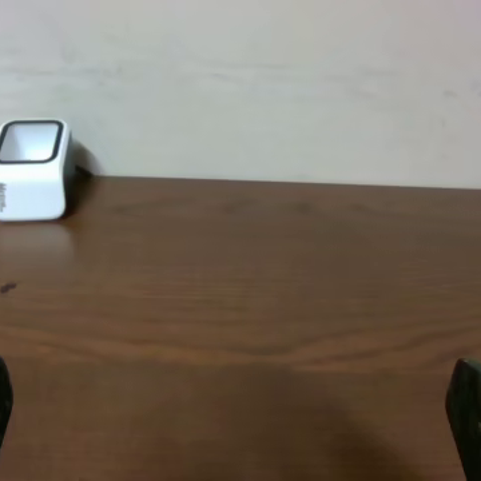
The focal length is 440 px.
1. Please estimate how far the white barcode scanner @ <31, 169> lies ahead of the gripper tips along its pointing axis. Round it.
39 cm
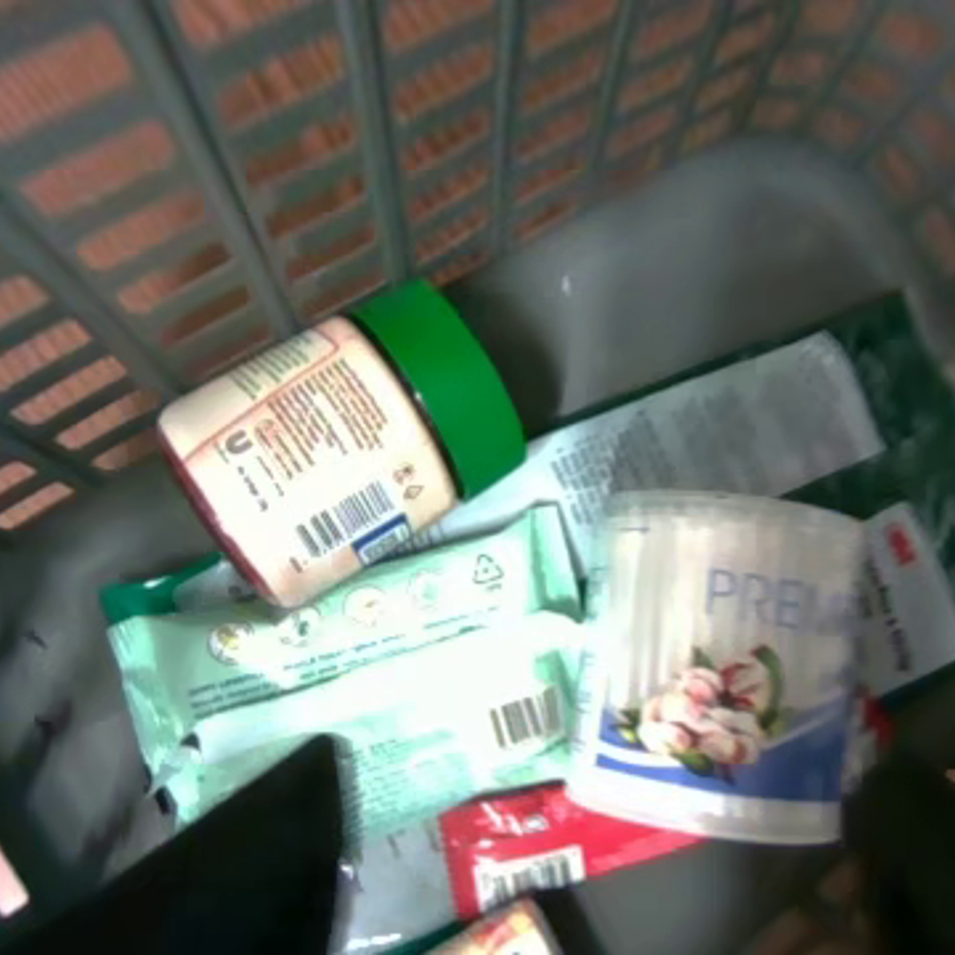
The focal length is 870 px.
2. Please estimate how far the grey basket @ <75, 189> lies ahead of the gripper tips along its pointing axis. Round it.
9 cm
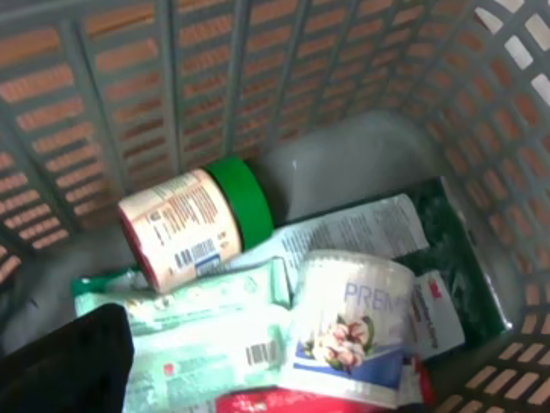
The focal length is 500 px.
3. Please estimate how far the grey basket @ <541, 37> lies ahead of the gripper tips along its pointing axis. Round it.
26 cm
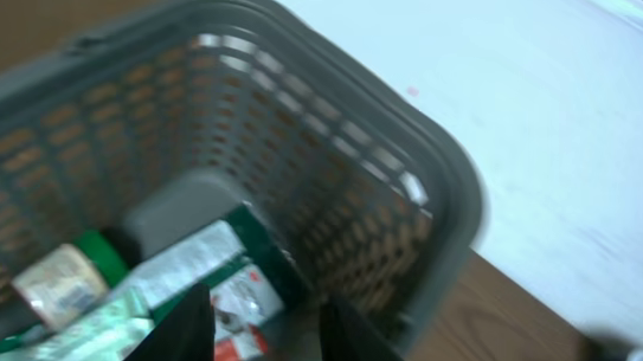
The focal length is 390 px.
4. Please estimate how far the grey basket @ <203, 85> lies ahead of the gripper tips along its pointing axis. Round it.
33 cm
